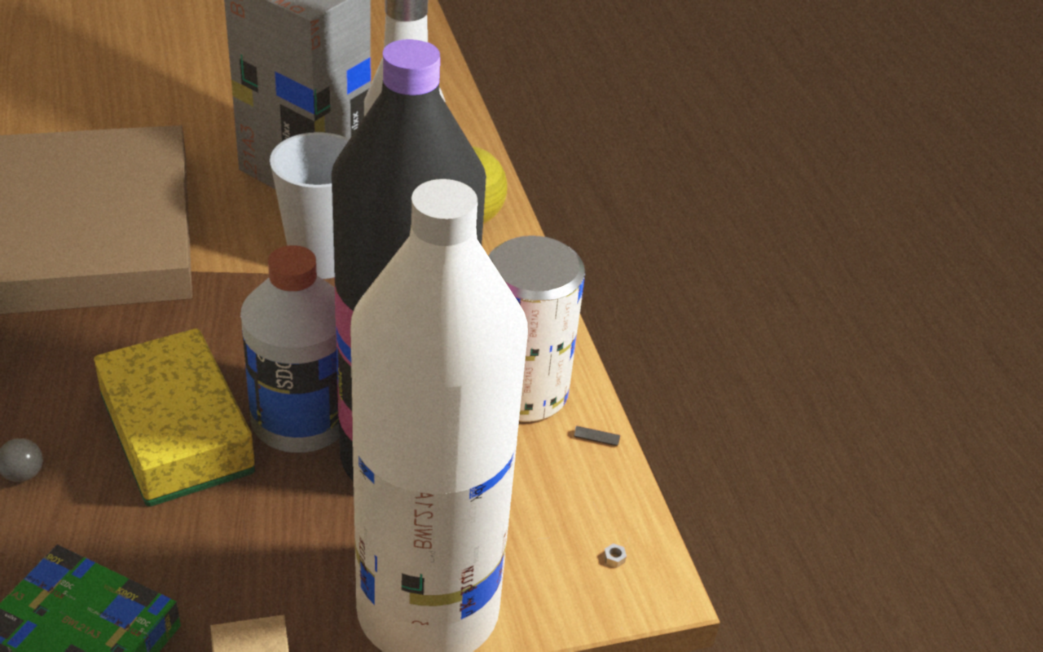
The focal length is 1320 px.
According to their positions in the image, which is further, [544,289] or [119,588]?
[544,289]

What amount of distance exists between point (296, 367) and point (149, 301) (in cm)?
21.2

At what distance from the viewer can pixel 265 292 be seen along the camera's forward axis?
841 millimetres

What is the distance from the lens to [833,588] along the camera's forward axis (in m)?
1.842

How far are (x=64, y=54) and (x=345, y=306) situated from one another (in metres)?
0.618

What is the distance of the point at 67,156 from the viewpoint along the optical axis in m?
1.078

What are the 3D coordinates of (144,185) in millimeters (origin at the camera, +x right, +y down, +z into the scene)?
(-301, -112, 1056)

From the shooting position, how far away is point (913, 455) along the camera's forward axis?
6.703 feet

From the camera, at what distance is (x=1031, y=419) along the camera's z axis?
2.121 meters

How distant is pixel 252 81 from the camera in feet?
3.471

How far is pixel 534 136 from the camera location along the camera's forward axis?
2614mm

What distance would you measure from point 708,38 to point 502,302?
95.64 inches

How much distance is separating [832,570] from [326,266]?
1.097 metres

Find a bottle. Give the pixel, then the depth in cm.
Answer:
[434, 432], 65.0 cm

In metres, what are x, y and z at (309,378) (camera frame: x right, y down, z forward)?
(-0.137, 0.034, 0.856)

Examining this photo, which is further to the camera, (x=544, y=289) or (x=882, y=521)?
(x=882, y=521)

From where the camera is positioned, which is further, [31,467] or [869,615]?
[869,615]

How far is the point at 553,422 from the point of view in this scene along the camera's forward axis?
940 millimetres
